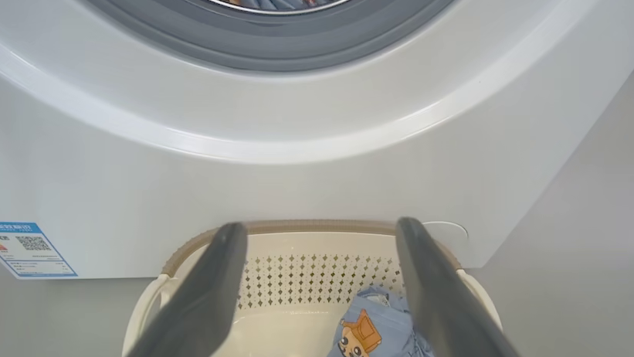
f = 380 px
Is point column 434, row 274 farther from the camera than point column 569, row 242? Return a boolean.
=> false
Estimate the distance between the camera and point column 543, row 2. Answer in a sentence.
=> The camera is 10.2 inches from point column 543, row 2.
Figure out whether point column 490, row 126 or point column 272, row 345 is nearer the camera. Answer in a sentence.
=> That would be point column 490, row 126.
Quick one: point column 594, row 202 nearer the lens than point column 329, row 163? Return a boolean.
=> false
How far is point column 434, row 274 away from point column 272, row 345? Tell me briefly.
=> About 16.2 inches, straight-line.
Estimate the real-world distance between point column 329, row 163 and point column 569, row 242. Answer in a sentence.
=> It's about 19.1 inches.
